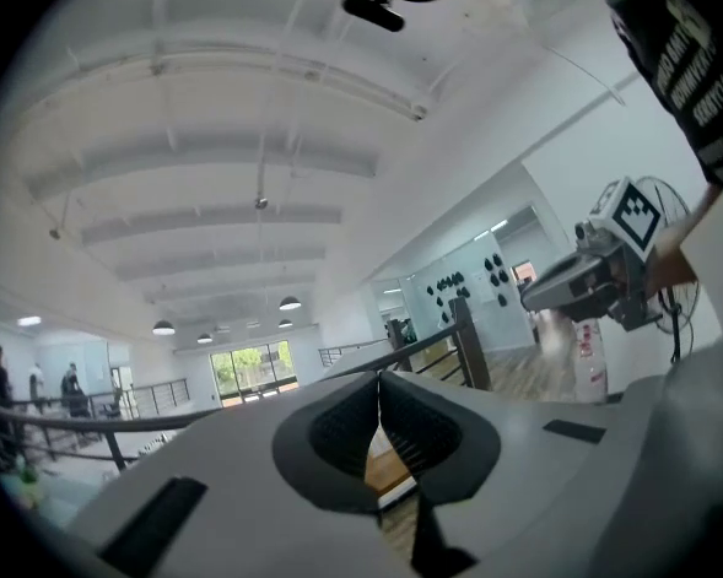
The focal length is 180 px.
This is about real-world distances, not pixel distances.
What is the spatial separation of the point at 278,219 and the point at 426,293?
377.2 centimetres

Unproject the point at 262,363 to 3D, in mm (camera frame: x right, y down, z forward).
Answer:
(-3377, 2547, 5725)

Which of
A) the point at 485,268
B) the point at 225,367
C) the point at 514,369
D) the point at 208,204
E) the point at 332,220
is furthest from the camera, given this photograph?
the point at 225,367

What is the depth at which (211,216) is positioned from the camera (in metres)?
2.673

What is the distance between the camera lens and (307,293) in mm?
6572

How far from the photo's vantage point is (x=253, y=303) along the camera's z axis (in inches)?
230.42

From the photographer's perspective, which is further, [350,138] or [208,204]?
[208,204]

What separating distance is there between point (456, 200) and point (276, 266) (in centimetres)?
469.0

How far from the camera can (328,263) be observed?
16.002 ft

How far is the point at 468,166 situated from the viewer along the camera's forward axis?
54.78 inches

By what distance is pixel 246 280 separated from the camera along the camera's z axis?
5.049 metres

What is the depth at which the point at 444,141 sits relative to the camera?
1519 mm

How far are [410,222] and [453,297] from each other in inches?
94.34

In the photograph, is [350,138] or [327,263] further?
[327,263]

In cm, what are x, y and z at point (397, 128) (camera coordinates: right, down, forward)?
(45.6, -219.1, 199.6)

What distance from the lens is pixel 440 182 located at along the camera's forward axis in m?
1.730

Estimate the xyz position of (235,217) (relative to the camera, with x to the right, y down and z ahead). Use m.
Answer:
(-2.302, -1.261, 2.892)

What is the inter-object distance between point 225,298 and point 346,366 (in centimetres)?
488.3

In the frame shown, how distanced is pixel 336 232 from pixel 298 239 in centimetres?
96.7

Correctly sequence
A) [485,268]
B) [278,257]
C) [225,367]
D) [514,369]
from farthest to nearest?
[225,367]
[278,257]
[485,268]
[514,369]

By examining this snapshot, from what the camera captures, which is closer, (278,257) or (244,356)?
(278,257)

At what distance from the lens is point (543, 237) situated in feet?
13.765

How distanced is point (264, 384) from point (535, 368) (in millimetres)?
7060
